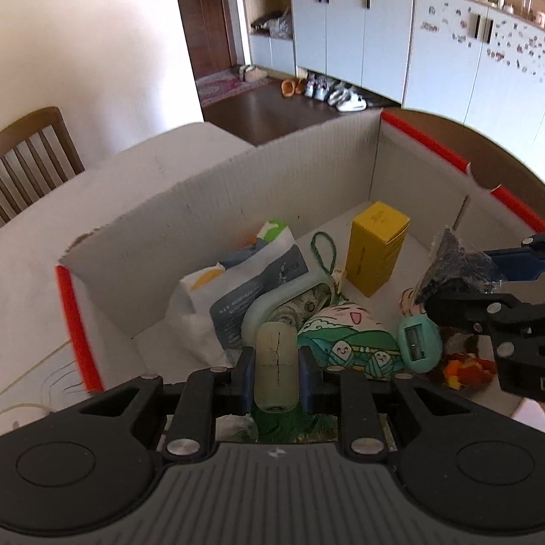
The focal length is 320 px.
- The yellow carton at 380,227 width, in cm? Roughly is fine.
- The estimated width of the yellow carton at 380,227 is 4 centimeters.
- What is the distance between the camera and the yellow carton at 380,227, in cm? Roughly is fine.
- The camera is separated from the yellow carton at 380,227 by 21 centimeters.
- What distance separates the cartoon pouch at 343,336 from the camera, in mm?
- The distance from the camera to the cartoon pouch at 343,336 is 193 millimeters.
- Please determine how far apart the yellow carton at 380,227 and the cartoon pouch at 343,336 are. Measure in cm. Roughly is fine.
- Measured point to point, the yellow carton at 380,227 and the cartoon pouch at 343,336 are 8 centimeters apart.
